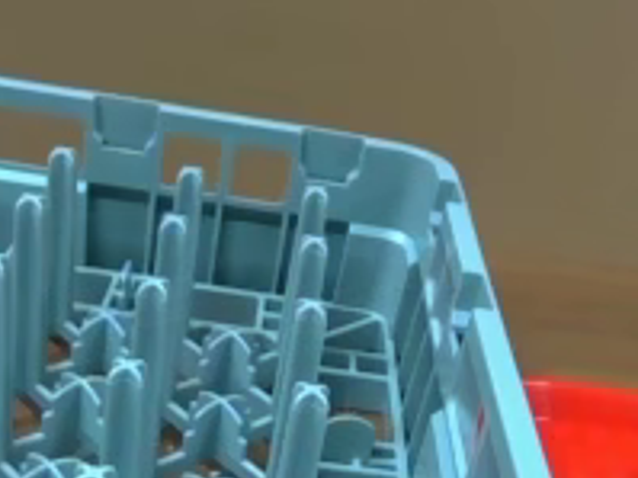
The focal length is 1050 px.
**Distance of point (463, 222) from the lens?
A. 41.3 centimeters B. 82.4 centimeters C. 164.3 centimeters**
A

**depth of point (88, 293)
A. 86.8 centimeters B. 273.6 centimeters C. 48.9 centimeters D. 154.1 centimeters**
C

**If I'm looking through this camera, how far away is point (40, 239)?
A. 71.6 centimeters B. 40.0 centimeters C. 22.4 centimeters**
B

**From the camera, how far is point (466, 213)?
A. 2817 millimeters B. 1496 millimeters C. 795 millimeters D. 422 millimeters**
D

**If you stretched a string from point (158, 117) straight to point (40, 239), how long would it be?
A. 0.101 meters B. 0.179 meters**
A

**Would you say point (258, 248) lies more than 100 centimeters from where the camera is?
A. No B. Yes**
A

